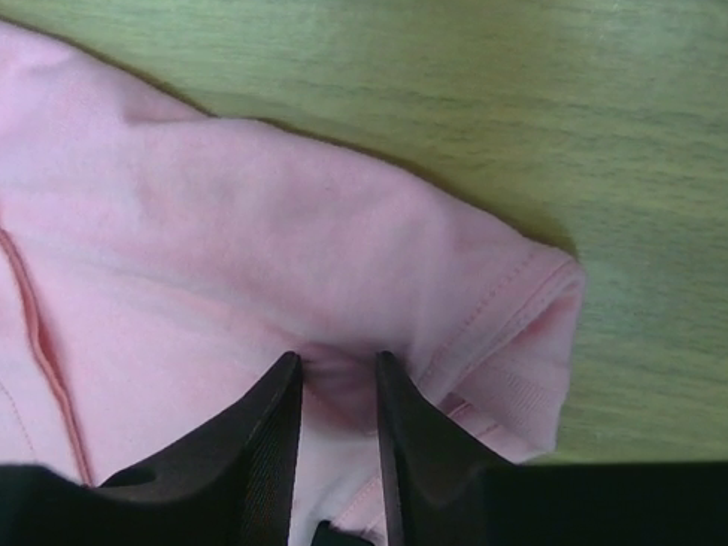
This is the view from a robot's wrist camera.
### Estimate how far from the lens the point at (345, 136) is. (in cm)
Approximately 13 centimetres.

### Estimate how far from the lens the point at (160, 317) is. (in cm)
Approximately 16 centimetres.

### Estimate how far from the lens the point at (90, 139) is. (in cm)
Approximately 14 centimetres.

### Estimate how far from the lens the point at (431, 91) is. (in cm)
Approximately 13 centimetres.

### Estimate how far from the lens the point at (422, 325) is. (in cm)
Approximately 14 centimetres.

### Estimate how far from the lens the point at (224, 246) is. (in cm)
Approximately 14 centimetres.

